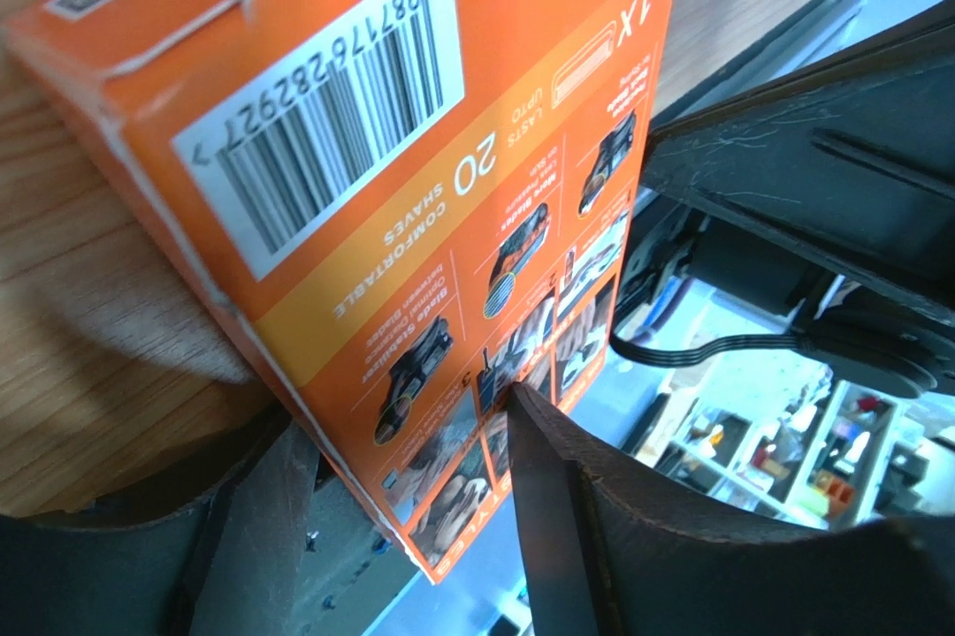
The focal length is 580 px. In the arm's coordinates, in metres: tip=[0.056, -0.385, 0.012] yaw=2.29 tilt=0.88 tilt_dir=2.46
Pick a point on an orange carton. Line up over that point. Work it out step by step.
Orange carton: at (366, 153)
Going straight down, the gripper lands at: (412, 396)
Gap right in the image ≈ -0.031 m
Gap up in the image ≈ 0.086 m
Image right, in the arm's axes = (cos(yaw), sin(yaw)) = (cos(2.29), sin(2.29)) = (-0.659, 0.752)
Image up, in the arm's axes = (-sin(yaw), cos(yaw)) = (-0.752, -0.659)
Move = gap right × image right + gap up × image up = -0.031 × (-0.659, 0.752) + 0.086 × (-0.752, -0.659) = (-0.044, -0.080) m
Target = tip + move = (0.056, -0.385) + (-0.044, -0.080) = (0.012, -0.465) m
Length of the move = √((-0.044)² + (-0.080)²) = 0.091 m
Already lined up (within 0.02 m)? 0.091 ≥ 0.02, so no
